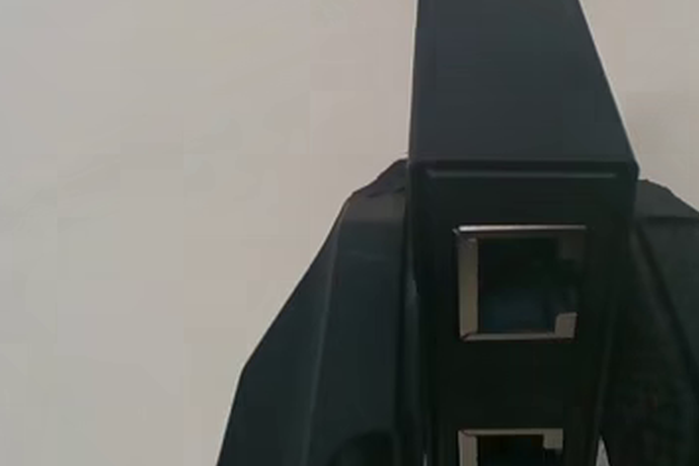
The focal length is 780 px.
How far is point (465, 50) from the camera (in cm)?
8.3
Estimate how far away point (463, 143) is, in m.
0.069
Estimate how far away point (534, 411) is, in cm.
7.9
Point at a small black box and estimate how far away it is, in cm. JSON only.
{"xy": [522, 156], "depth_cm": 6.8}
